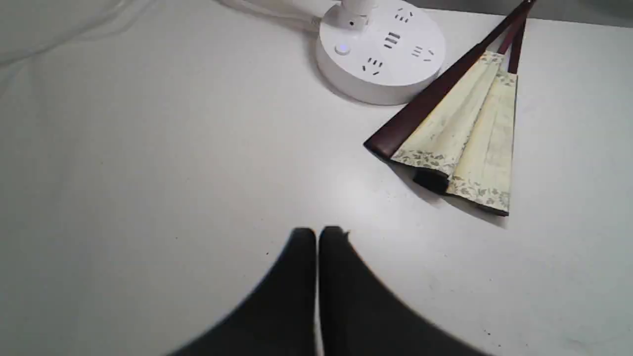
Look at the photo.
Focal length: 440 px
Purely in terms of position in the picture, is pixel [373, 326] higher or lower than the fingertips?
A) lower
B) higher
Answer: A)
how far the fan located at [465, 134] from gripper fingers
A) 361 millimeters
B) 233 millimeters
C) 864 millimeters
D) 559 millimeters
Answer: A)
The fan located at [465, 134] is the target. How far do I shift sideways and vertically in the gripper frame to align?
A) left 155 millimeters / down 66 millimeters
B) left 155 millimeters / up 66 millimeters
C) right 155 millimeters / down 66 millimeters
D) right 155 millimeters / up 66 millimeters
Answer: C)
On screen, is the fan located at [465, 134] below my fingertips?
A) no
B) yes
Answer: A)
